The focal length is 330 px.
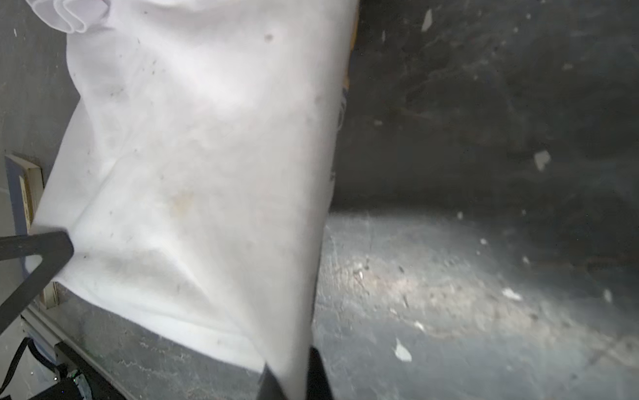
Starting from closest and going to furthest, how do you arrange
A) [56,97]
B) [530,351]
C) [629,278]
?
[629,278] → [530,351] → [56,97]

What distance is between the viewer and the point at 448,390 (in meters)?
0.151

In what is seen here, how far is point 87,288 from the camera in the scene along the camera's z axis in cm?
18.9

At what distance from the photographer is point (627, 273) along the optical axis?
0.109 meters

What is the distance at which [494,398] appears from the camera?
5.55 inches

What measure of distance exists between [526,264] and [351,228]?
6.9 centimetres

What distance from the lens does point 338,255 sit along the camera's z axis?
16.7 cm

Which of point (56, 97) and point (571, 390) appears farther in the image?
point (56, 97)

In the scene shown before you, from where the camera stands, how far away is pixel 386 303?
0.158 metres

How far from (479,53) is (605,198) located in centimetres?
5.8

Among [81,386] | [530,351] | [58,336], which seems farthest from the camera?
[58,336]

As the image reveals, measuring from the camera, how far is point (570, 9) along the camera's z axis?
10.1 cm

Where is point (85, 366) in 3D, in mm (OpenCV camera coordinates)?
(-294, 194, 412)

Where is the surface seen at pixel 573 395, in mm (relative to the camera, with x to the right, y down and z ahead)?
(88, 63, 125)

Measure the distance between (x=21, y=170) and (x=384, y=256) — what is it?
48.8 cm

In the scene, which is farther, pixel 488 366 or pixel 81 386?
pixel 81 386

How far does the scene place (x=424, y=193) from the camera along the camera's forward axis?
5.41 inches

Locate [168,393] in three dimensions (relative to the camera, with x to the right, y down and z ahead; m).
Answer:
(-0.137, 0.162, 0.303)

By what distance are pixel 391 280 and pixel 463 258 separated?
33 mm

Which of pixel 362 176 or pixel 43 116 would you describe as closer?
pixel 362 176

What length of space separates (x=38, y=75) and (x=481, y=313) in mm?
471

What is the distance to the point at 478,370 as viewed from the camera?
14.2 cm

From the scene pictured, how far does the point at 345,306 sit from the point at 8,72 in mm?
536
